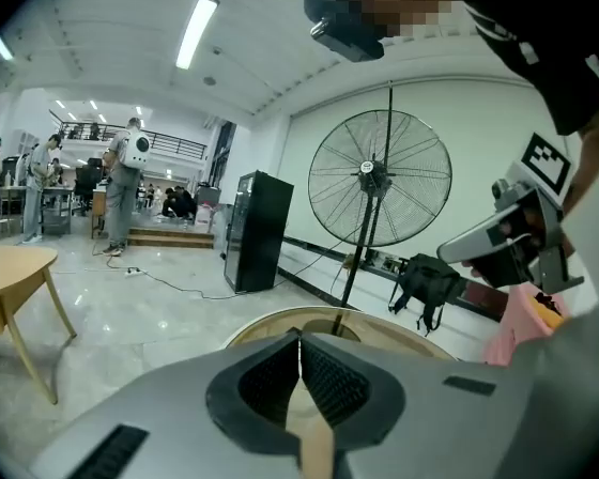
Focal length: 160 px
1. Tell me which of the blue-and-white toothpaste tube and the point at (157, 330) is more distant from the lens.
Blue-and-white toothpaste tube not found
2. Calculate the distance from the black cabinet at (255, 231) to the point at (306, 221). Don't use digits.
One hundred centimetres
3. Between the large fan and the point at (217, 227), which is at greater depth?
The point at (217, 227)
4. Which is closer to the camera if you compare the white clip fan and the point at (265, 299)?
No white clip fan in view
